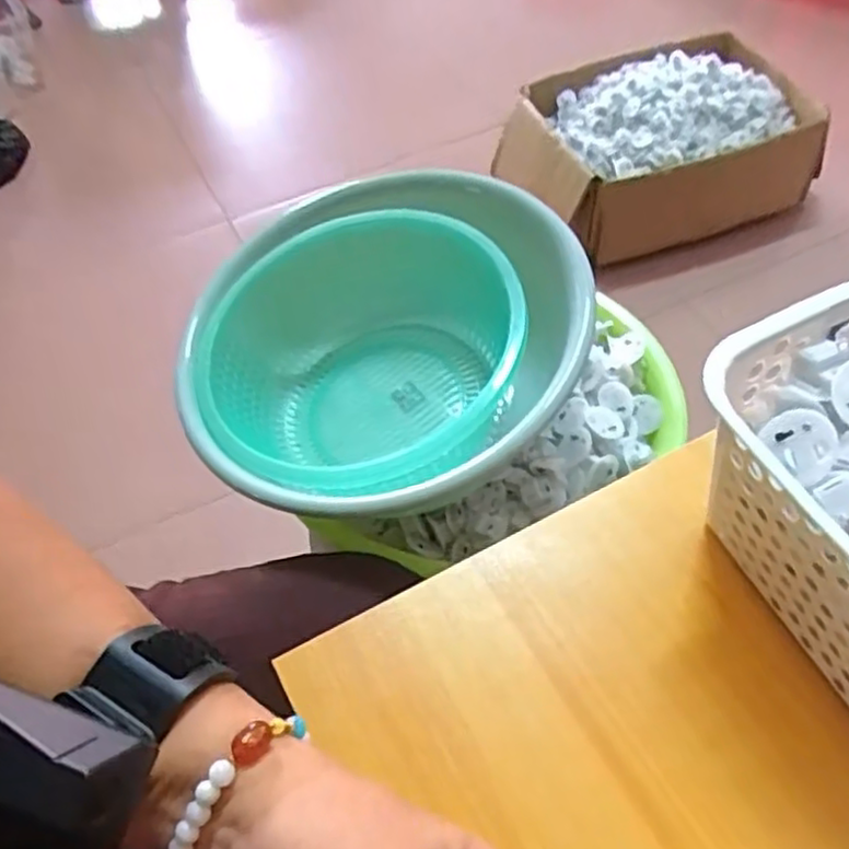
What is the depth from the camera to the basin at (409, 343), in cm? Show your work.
Edge pixels: (182, 343), (592, 343)
Actual size across the view ≈ 29.8 cm
Size in pixels = 592 - 182 = 410 px
Focal length ≈ 750 px
Depth = focal length × actual size / size in pixels = 750 × 29.8 / 410 = 54.5 cm
